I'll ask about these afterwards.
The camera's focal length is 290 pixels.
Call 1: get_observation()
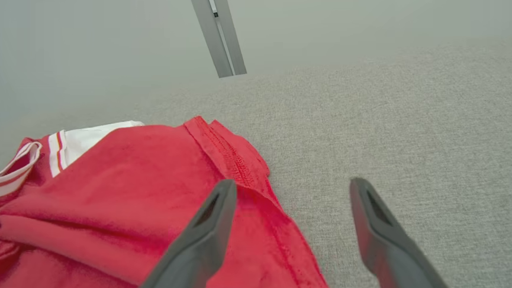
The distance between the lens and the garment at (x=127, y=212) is 0.195m.
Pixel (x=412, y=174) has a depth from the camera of 0.203m.
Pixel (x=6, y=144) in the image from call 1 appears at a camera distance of 0.440m.
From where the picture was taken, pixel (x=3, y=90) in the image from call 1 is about 0.900m away.
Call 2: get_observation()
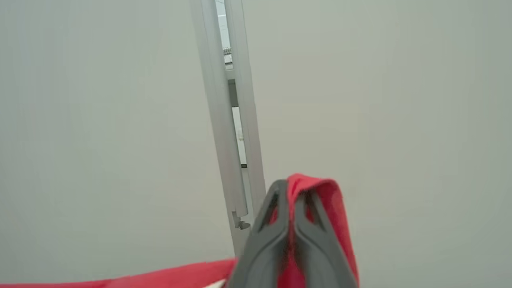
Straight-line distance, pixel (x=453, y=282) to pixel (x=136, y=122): 0.635m.
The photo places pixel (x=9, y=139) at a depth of 0.686m.
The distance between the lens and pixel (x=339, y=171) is 0.478m.
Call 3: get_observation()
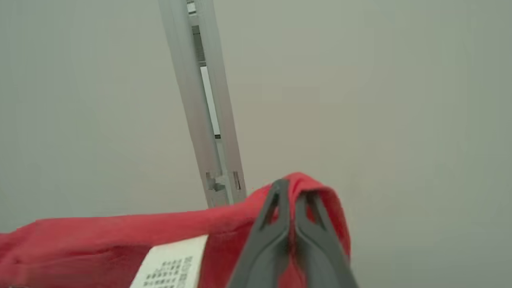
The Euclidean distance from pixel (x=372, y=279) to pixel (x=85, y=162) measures 0.575m.
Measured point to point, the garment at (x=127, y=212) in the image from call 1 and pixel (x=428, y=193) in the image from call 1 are 0.200m apart.
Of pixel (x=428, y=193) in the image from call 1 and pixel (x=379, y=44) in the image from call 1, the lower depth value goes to pixel (x=428, y=193) in the image from call 1.
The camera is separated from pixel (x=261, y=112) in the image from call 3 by 0.467m.
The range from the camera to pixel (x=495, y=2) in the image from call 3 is 0.351m.
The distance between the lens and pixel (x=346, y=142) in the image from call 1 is 0.248m.
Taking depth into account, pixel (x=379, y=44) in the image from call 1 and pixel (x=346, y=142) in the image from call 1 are 0.527m apart.
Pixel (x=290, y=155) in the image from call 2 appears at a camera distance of 0.500m.
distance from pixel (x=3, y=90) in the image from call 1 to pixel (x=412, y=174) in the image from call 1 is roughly 1.108m
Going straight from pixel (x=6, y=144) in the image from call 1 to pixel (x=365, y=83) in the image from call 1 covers 0.497m.
